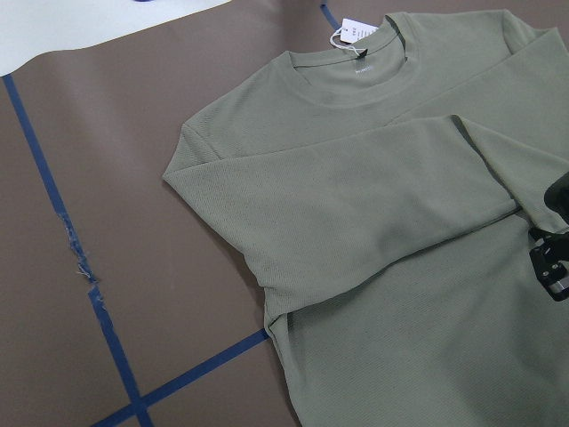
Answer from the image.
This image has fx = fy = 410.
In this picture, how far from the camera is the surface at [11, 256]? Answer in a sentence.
The picture puts the surface at [11, 256] at a depth of 391 mm.
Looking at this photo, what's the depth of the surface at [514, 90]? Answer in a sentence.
The range from the camera to the surface at [514, 90] is 532 mm.
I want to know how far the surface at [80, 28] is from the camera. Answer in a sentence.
The depth at the surface at [80, 28] is 647 mm.
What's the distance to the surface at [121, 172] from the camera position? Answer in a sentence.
The z-distance from the camera to the surface at [121, 172] is 437 mm.
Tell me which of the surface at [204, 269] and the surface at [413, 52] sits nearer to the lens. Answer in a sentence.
Of the two, the surface at [204, 269] and the surface at [413, 52], the one nearest the camera is the surface at [204, 269].
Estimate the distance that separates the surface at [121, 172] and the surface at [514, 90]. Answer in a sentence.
A straight line from the surface at [121, 172] to the surface at [514, 90] would be 492 mm long.
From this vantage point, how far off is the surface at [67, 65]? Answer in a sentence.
In camera coordinates, the surface at [67, 65] has a depth of 487 mm.
